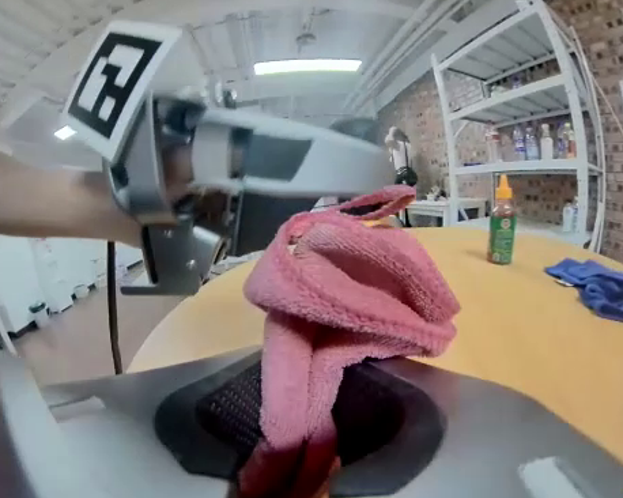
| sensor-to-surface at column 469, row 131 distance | 1.6 metres. |
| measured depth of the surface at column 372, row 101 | 3.2 metres. |
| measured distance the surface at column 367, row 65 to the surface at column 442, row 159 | 1.9 metres. |
